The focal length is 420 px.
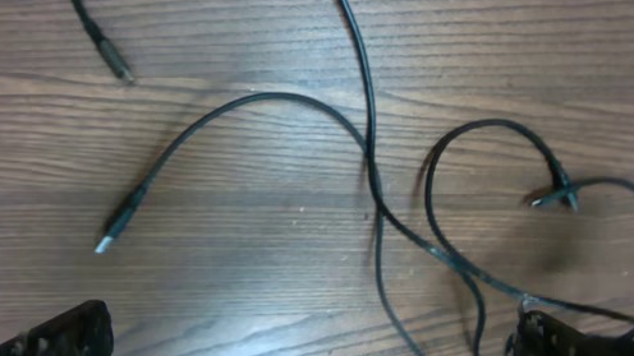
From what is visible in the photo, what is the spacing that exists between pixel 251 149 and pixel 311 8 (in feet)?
0.331

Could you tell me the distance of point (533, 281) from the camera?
33.5cm

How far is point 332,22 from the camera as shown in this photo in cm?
27.5

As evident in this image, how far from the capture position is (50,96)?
0.828ft

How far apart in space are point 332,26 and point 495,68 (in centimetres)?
12.3

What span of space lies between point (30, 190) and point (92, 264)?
60mm

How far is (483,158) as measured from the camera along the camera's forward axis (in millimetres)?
310

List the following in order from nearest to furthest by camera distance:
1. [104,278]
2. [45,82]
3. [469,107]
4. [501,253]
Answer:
[45,82], [104,278], [469,107], [501,253]

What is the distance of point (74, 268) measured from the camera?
0.886 feet

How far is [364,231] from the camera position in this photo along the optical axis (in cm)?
30.2

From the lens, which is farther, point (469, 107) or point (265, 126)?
point (469, 107)

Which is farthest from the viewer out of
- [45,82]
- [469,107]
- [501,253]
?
[501,253]

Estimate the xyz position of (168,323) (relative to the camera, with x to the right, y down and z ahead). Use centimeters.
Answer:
(-10.3, 10.1, 28.6)

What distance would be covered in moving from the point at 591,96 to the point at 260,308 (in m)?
0.298

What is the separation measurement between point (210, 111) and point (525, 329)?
0.226 m

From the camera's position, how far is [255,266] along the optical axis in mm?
291

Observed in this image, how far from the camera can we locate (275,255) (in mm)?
293

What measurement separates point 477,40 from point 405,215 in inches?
5.33

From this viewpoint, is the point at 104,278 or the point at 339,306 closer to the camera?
the point at 104,278

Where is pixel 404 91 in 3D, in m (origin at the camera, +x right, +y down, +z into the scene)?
(0.061, -0.061, 0.291)

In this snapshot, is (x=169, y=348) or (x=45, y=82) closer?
(x=45, y=82)

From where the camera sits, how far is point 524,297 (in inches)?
13.19

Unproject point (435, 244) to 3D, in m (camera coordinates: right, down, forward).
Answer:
(0.089, 0.050, 0.313)
